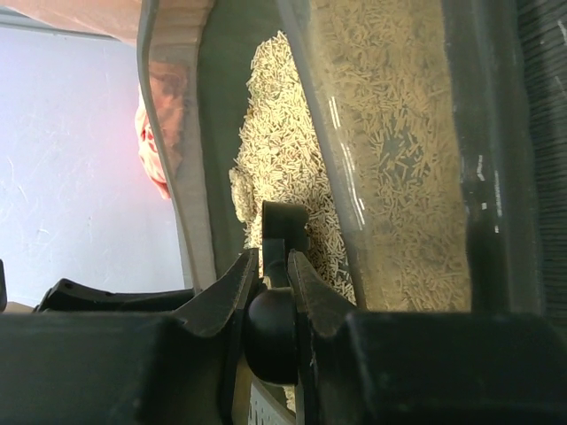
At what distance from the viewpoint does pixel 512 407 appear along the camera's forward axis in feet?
0.094

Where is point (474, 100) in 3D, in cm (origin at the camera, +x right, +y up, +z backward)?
(7.9, 4.7, -14.0)

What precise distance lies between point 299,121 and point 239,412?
204 millimetres

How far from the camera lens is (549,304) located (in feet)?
0.444

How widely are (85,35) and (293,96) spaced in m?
0.724

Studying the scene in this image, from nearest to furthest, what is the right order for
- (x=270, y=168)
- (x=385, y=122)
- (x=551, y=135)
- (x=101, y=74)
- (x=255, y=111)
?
(x=551, y=135), (x=385, y=122), (x=270, y=168), (x=255, y=111), (x=101, y=74)

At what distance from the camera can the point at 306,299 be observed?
0.091 m

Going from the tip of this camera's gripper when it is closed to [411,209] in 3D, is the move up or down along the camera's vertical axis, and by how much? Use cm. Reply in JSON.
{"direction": "up", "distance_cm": 2.2}

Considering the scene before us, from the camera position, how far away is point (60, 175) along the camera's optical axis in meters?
0.706

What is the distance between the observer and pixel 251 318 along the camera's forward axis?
0.288ft

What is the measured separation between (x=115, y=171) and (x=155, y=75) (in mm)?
548

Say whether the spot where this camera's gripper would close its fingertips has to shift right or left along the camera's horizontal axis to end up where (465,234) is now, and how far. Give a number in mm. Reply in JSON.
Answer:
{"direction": "right", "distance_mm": 83}

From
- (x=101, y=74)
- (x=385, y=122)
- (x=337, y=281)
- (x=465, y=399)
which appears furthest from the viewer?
(x=101, y=74)

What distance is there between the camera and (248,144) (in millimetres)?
315

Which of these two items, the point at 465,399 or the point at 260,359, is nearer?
the point at 465,399

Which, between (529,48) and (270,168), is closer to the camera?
(529,48)

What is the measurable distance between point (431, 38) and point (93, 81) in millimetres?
788

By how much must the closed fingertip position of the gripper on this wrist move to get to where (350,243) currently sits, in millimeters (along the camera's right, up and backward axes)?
(47, 1, -68)

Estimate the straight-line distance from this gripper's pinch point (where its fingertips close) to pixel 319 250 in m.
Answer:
0.104

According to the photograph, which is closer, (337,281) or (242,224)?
(337,281)

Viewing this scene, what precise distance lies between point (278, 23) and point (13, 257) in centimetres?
67.8

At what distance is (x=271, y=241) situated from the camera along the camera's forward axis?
0.630ft

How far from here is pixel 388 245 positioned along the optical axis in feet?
0.637

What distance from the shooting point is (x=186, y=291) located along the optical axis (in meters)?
0.309

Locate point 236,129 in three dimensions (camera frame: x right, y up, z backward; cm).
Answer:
(-3.9, 8.2, -32.7)

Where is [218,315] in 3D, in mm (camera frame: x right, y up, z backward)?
(-14, -22, -79)
